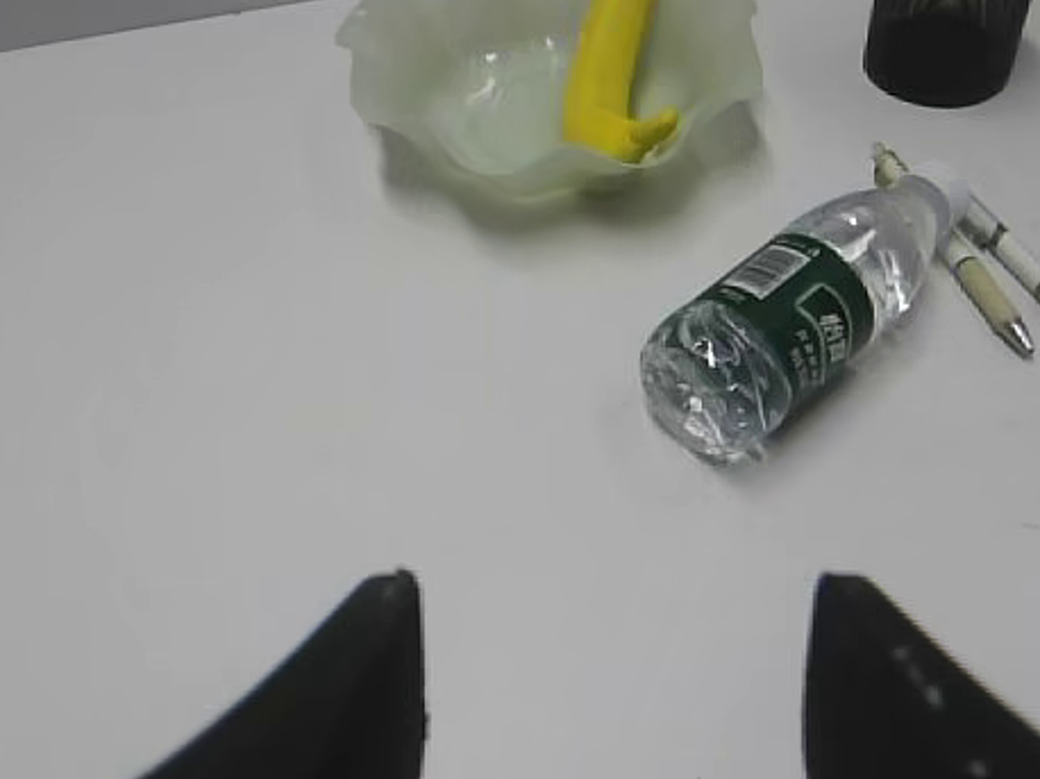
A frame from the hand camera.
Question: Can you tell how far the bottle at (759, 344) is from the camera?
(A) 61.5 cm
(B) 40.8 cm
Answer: (B)

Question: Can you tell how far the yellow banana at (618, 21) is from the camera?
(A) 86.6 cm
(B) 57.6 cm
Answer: (B)

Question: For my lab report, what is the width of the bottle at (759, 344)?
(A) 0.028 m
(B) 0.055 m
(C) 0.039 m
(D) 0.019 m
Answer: (B)

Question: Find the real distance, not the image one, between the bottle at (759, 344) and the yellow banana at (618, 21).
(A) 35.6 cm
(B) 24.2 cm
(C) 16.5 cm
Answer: (B)

